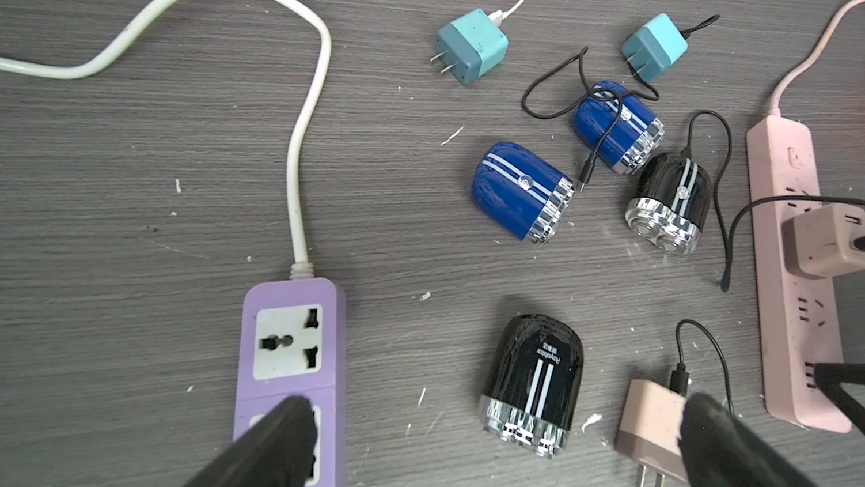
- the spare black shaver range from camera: 8.9 inches.
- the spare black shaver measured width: 2.1 inches.
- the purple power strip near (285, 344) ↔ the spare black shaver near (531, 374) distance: 5.4 inches.
